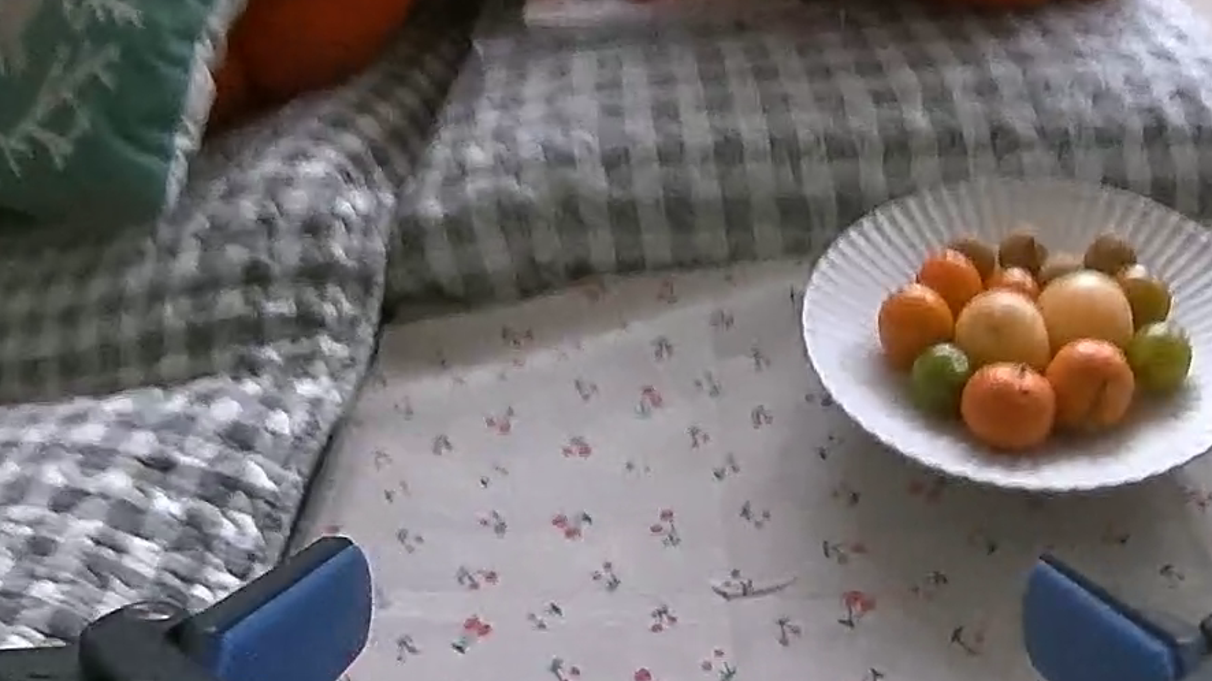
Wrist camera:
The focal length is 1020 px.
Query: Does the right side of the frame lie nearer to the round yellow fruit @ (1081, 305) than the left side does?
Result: Yes.
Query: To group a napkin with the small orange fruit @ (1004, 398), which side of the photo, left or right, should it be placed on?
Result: Right.
